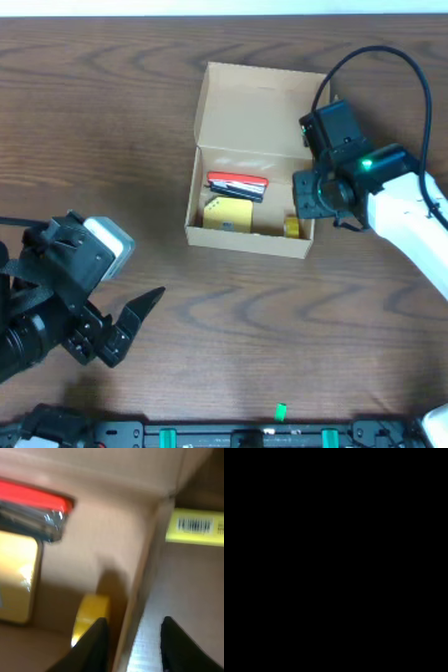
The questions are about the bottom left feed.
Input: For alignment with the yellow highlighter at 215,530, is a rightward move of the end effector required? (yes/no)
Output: Yes.
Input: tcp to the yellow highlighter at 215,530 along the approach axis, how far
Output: 3.4 inches.
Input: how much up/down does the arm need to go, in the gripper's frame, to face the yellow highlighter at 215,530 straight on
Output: 1.0 inches up.
